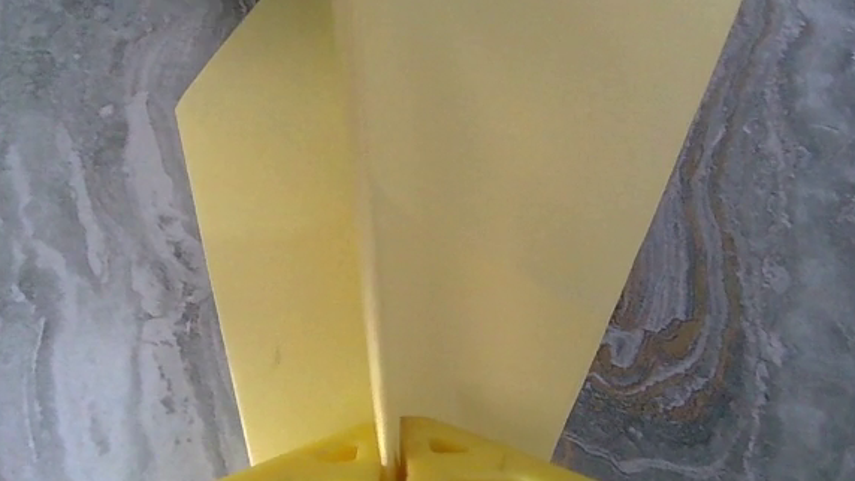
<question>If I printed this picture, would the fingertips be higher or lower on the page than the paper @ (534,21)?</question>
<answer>lower</answer>
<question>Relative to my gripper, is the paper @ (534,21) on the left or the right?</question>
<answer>right</answer>
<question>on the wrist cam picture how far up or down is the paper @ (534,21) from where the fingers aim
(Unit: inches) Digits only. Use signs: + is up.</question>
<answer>+2.3</answer>
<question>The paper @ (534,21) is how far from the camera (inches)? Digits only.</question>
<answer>5.2</answer>
